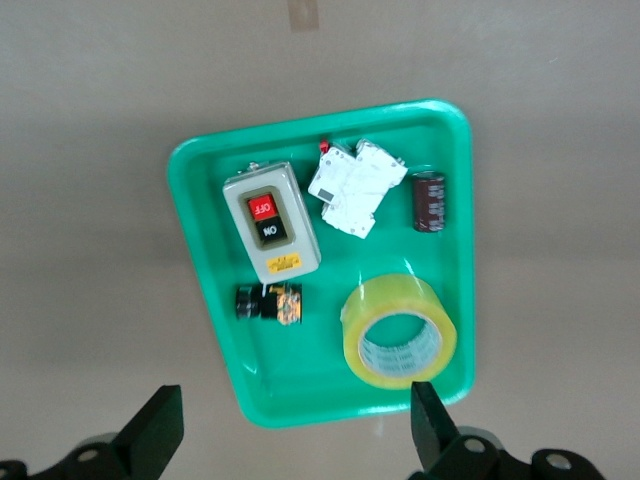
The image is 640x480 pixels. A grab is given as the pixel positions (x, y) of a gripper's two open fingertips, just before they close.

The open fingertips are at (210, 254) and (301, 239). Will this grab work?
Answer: No

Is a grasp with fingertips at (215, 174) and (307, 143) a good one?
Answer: No

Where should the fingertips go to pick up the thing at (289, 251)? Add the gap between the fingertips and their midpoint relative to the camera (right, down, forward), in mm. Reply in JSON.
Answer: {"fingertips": [[233, 231], [326, 210]], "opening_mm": 89, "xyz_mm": [-41, -21, 359]}

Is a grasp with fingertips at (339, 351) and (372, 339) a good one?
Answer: Yes

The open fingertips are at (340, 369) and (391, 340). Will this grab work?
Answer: Yes

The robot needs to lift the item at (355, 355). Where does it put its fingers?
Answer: [[334, 343], [370, 333]]

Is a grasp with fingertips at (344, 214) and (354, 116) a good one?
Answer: No

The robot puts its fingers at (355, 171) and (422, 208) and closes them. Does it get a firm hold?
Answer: No

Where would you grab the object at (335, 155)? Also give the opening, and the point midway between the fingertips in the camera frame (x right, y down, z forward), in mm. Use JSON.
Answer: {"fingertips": [[308, 139], [387, 194]], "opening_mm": 89, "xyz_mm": [24, -70, 352]}

